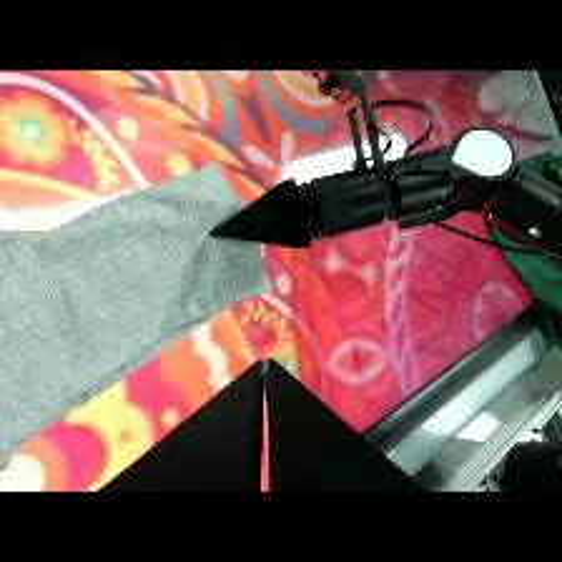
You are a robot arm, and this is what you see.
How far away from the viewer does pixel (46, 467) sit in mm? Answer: 443 millimetres
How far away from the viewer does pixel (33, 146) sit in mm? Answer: 483 millimetres
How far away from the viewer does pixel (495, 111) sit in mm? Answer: 965 millimetres
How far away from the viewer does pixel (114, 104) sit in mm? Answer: 535 millimetres
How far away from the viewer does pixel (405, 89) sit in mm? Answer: 822 millimetres
